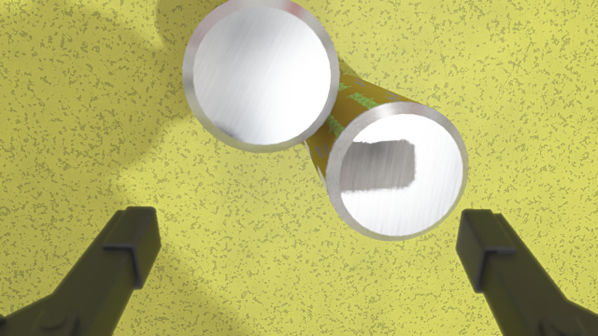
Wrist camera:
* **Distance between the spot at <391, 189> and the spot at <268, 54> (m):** 0.064 m
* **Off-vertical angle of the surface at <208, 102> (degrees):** 90 degrees
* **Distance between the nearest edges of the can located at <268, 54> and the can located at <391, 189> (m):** 0.007 m
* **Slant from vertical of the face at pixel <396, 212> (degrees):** 90 degrees
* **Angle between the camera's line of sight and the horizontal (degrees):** 74 degrees
